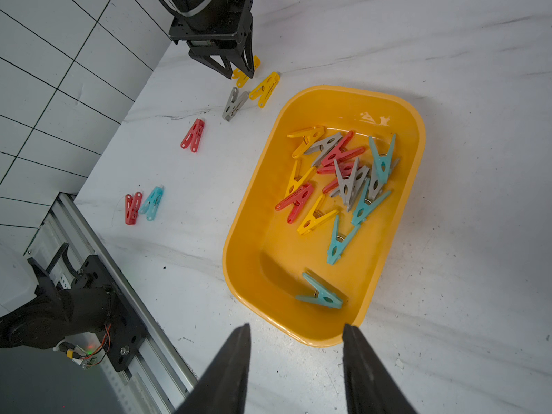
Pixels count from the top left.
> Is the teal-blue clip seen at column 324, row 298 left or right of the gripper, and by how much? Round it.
3 cm right
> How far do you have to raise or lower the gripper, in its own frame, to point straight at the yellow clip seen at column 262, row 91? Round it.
8 cm up
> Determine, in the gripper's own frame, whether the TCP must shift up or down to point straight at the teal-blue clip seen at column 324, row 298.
down
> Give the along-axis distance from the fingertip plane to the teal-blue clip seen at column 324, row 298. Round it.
13 cm
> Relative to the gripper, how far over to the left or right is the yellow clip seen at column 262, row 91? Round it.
6 cm left
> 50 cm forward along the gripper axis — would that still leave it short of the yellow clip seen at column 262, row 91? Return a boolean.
false
